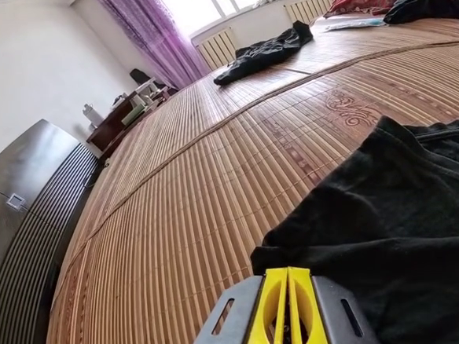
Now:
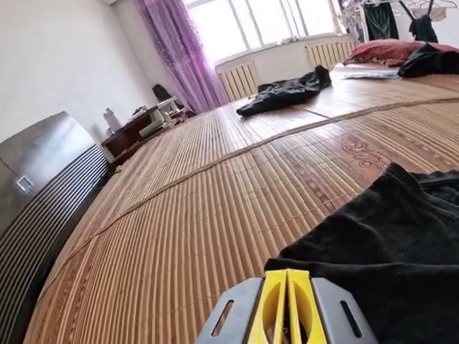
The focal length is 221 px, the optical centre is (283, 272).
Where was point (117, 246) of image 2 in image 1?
[108, 248]
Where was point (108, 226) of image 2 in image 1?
[99, 227]
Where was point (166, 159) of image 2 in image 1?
[148, 145]
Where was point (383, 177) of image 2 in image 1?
[373, 134]
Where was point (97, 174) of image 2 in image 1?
[87, 172]
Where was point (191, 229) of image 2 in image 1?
[173, 220]
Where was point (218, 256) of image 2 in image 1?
[201, 247]
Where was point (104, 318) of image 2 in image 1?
[106, 325]
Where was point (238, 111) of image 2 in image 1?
[215, 81]
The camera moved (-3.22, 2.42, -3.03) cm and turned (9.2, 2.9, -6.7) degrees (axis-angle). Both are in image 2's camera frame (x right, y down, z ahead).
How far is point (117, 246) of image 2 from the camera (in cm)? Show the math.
Same point in image 1: (108, 248)
Lens distortion: too large to triangulate
Depth: about 47.1 cm
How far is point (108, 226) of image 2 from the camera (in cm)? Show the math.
Same point in image 1: (99, 227)
Lens distortion: too large to triangulate
Depth: about 58.0 cm
